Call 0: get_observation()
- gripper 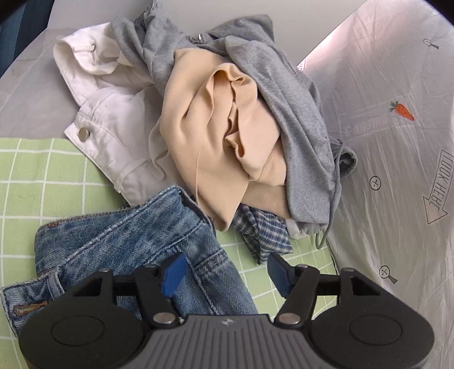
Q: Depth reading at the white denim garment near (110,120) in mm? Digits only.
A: 198
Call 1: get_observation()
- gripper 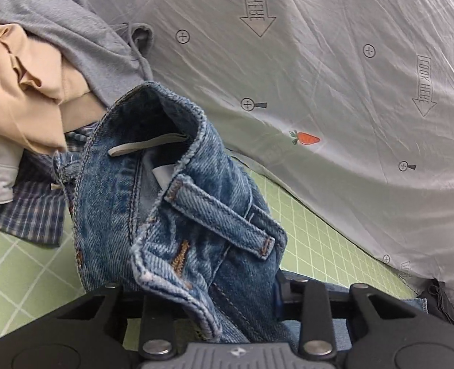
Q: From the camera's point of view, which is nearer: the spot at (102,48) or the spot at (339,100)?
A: spot at (102,48)
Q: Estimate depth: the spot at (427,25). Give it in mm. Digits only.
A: 382
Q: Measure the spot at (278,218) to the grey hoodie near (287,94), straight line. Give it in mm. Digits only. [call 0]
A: 162
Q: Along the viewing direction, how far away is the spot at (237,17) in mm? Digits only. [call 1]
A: 435
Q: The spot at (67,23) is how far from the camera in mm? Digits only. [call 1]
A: 233
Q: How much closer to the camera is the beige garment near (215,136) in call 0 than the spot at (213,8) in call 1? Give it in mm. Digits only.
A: 259
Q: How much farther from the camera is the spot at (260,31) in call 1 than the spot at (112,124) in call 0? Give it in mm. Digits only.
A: 244
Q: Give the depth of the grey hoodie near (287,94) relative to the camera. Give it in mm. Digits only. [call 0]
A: 227
